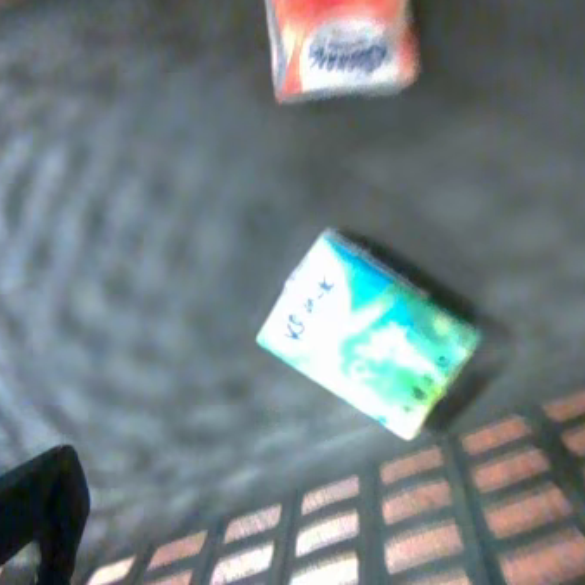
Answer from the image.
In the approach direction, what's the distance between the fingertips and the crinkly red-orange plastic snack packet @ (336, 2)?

About 141 millimetres.

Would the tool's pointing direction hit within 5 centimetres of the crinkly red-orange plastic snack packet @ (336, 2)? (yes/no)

No.

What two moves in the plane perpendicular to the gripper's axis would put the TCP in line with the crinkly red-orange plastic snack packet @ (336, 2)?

Left by 10 millimetres, up by 72 millimetres.

